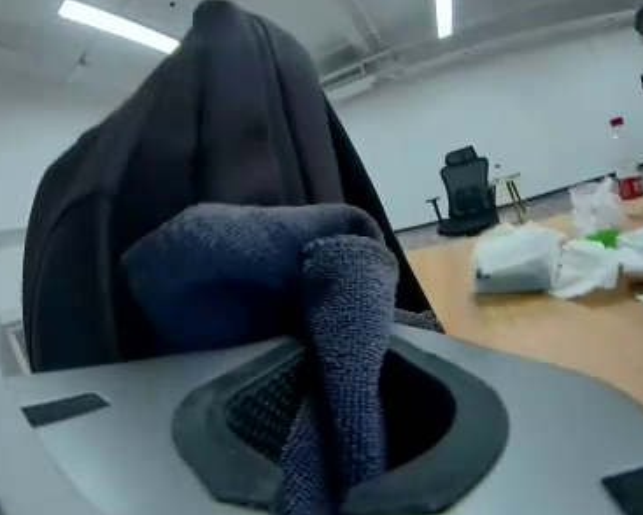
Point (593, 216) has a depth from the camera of 1.2 feet.
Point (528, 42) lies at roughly 9.0 feet from the camera.
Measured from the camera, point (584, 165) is 10.0 feet away.
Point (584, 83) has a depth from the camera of 8.4 feet.
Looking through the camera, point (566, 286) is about 1.0 feet away.
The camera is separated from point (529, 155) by 11.2 feet.
